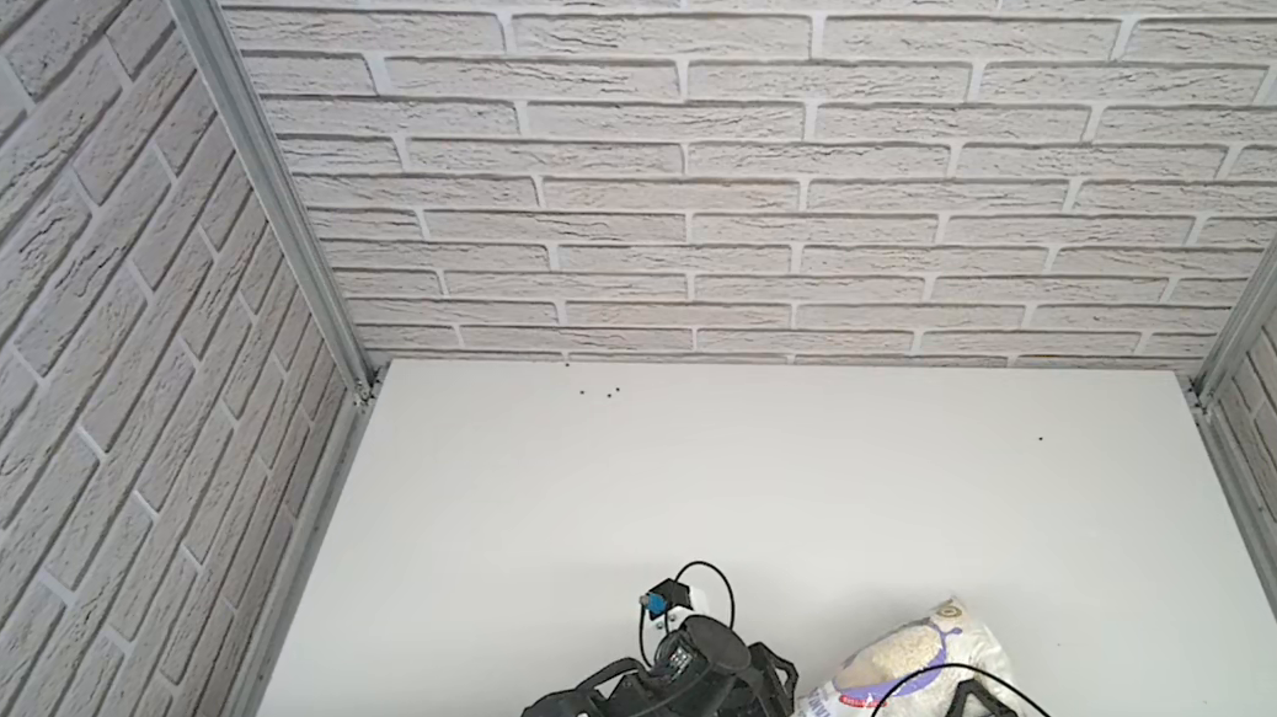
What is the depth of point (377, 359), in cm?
124.2
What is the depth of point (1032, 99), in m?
0.951
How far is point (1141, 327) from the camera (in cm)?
120.2
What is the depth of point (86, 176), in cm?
73.9
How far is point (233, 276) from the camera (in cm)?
96.2
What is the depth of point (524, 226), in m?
1.080
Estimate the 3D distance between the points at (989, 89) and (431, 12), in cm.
57.7
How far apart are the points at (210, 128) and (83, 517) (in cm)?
43.2
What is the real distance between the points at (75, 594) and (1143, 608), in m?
1.054
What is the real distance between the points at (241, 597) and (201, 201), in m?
0.422
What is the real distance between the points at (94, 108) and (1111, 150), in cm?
99.5
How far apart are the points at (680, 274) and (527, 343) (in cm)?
25.2
